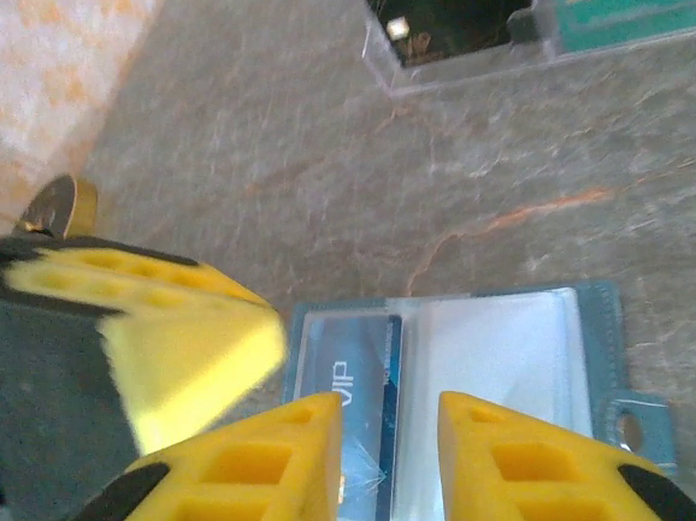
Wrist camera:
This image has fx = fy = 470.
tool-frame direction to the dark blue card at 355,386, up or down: Down.
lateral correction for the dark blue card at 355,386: 1.6 centimeters left.
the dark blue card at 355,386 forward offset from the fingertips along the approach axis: 9.6 centimeters.
